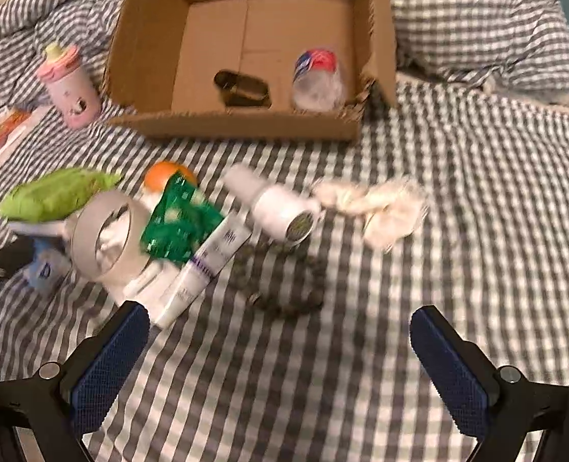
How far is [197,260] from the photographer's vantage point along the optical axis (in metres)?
0.247

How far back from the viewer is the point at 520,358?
18.0 centimetres

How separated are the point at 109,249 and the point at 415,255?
261 mm

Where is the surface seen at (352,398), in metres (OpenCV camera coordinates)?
(0.047, 0.116, 0.191)

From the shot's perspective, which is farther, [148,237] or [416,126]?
[416,126]

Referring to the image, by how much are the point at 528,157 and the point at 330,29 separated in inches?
12.48

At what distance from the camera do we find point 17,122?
512 mm

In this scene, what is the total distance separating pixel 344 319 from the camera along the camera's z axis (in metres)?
0.227

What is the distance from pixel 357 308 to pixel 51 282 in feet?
0.971

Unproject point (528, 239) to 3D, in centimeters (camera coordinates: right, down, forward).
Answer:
(24.1, 1.2, 24.0)

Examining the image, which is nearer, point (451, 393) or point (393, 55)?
point (451, 393)

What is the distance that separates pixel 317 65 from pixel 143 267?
0.863 feet

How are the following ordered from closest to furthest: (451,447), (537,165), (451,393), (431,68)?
(451,393)
(451,447)
(537,165)
(431,68)

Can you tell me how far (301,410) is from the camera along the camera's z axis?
188 millimetres

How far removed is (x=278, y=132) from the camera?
0.314m

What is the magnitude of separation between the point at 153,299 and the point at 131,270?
0.031 meters

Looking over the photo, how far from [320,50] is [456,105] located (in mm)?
203

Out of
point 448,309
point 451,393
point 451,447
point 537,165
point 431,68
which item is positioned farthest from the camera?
point 431,68

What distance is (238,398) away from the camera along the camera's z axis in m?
0.199

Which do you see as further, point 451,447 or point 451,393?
point 451,447

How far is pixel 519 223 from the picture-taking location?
0.252 m

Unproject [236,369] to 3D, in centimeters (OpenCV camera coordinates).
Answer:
(-3.5, 10.2, 21.3)

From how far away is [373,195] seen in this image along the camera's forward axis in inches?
9.70
